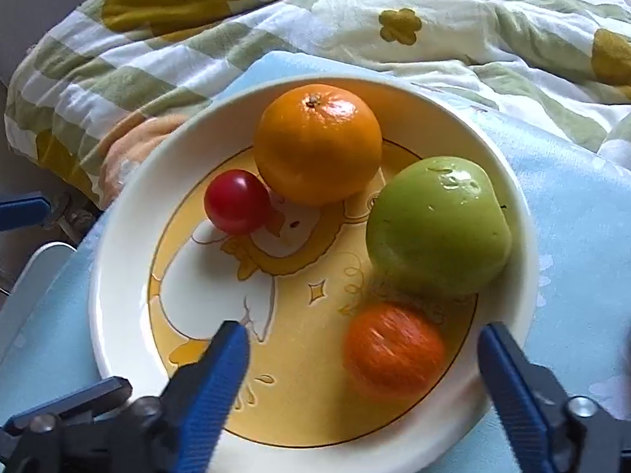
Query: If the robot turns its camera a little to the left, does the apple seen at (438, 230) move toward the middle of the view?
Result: no
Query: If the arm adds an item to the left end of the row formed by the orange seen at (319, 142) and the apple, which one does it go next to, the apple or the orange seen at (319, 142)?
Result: the orange
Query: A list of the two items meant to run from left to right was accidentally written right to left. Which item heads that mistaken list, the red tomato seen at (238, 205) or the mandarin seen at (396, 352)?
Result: the mandarin
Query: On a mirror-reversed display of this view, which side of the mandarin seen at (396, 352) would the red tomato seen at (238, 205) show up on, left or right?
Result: right
